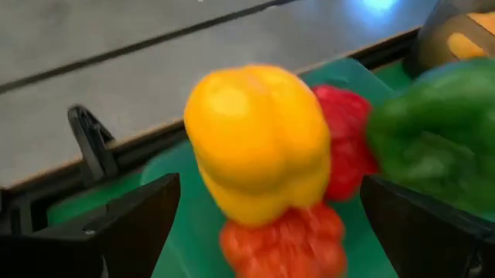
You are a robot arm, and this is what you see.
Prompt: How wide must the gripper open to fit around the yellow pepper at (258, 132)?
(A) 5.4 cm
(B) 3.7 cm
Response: (A) 5.4 cm

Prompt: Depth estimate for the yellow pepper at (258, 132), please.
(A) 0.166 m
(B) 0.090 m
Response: (B) 0.090 m

